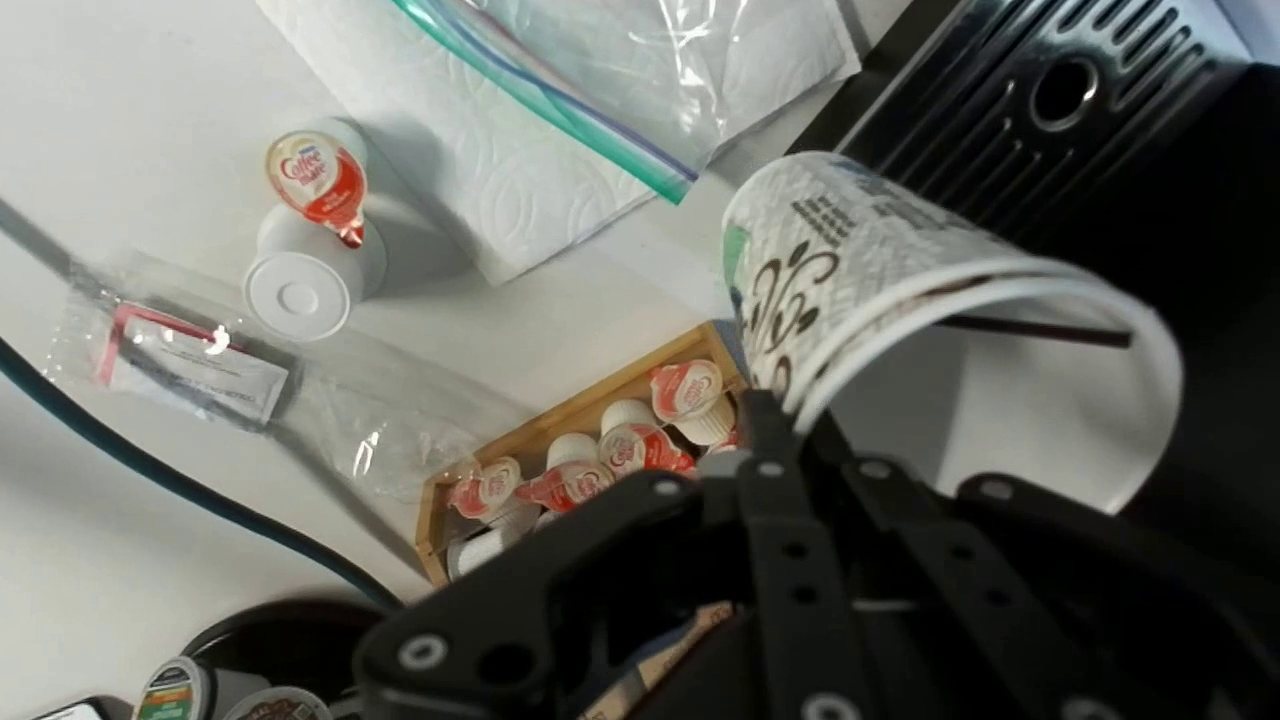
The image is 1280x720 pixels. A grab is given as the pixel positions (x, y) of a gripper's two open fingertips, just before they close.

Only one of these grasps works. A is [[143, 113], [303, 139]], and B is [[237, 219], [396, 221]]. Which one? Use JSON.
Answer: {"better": "B", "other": "finger_hits_object"}

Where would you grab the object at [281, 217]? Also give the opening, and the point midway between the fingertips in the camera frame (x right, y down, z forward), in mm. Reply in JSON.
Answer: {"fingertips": [[235, 217], [399, 223]], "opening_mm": 60, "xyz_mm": [-128, -56, 288]}

